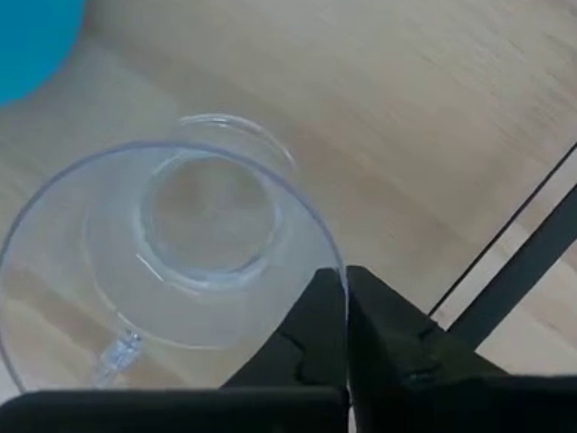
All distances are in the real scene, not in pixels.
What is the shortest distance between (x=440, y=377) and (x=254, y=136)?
12.3 cm

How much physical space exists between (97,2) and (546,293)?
0.330m

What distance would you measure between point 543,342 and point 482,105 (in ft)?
0.828

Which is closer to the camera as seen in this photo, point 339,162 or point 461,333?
point 461,333

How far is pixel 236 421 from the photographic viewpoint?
1.41 inches

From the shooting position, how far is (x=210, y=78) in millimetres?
167

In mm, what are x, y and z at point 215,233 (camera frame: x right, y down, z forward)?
(-26, 6, 174)

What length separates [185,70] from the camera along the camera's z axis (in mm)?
167

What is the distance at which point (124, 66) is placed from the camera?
167 mm

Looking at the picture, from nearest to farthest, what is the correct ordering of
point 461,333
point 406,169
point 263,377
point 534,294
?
point 263,377
point 461,333
point 406,169
point 534,294

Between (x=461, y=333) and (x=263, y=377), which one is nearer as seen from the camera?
(x=263, y=377)

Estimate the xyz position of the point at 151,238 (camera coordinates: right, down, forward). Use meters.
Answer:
(-0.049, 0.008, 0.175)

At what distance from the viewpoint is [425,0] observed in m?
0.158

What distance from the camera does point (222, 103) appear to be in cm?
16.9

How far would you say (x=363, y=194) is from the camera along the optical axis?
0.573 feet

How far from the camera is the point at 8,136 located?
0.569 feet

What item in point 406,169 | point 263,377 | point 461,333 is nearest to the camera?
point 263,377

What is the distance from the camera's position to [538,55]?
16.2 centimetres

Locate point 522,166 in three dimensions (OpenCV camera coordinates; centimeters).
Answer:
(8.3, -1.8, 17.2)

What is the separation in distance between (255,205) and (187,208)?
0.025 m

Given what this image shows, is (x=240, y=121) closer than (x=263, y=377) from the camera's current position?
No

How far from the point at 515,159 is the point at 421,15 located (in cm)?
6.0

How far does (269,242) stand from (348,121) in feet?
0.166
